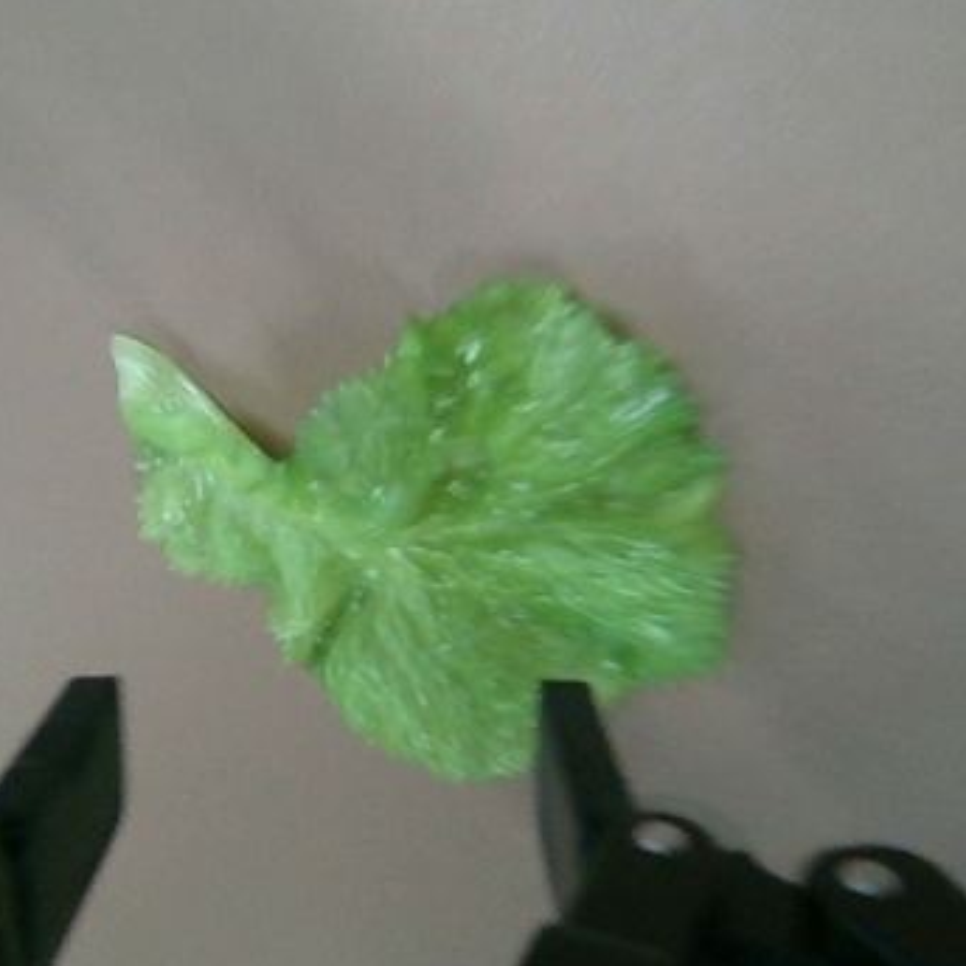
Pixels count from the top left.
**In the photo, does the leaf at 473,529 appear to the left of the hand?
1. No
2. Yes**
1.

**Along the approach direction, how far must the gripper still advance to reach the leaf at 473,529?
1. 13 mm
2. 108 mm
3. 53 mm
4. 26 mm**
2.

